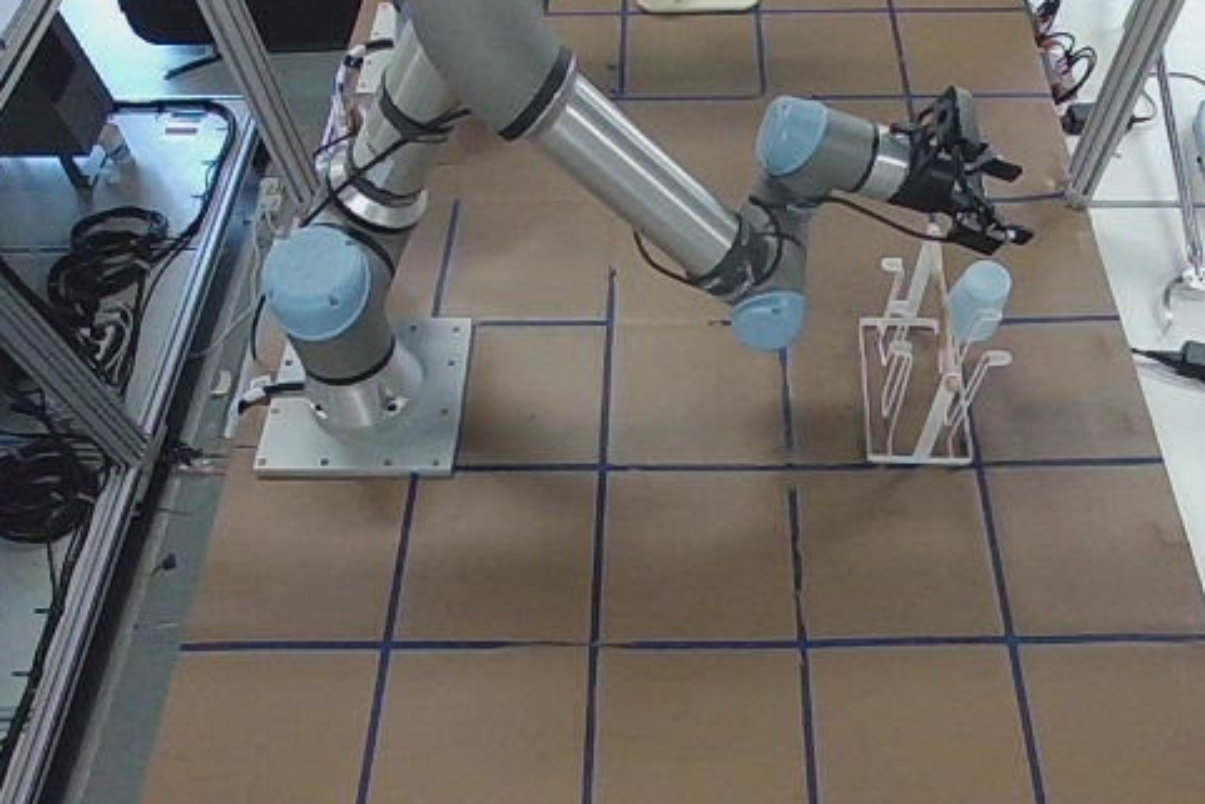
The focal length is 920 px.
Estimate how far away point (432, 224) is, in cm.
139.6
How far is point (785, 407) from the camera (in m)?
1.223
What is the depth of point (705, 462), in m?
1.185
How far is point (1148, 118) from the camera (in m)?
1.601
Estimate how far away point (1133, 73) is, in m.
1.211
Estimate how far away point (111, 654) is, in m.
1.920
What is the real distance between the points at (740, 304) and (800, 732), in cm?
46.4
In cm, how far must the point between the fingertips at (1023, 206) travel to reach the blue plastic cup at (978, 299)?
11.5
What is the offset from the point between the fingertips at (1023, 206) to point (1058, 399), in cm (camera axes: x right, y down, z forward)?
10.5, 20.2, 16.3
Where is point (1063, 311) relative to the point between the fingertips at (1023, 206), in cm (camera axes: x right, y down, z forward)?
14.2, 6.9, 23.8
